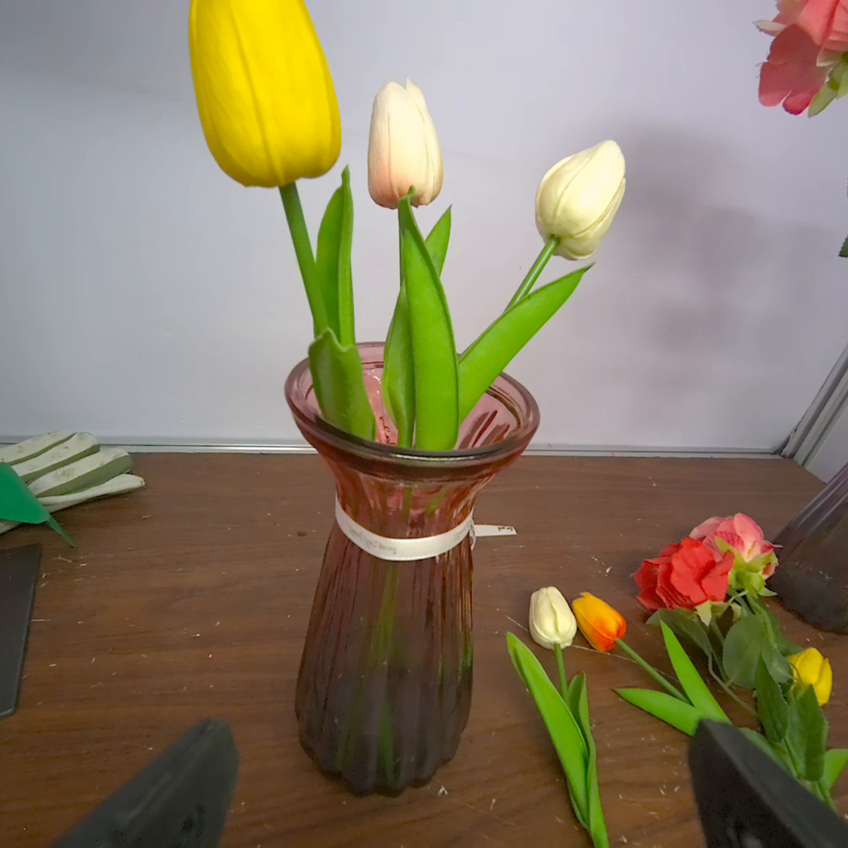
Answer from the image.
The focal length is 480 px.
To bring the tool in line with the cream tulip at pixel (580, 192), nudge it right.
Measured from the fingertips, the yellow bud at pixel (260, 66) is 14.2 centimeters away.
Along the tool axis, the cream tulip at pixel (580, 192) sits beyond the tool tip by 15.6 centimeters.
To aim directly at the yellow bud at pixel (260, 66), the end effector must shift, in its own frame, up.
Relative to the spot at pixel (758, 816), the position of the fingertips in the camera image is higher.
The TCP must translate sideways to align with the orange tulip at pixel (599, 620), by 11.3 centimeters to the right.
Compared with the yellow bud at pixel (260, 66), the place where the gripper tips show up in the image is lower.
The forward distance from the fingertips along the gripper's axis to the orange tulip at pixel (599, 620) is 21.8 centimeters.
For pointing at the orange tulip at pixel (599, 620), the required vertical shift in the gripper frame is down.
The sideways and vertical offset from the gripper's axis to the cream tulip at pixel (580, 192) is 5.1 centimeters to the right and 9.1 centimeters up.
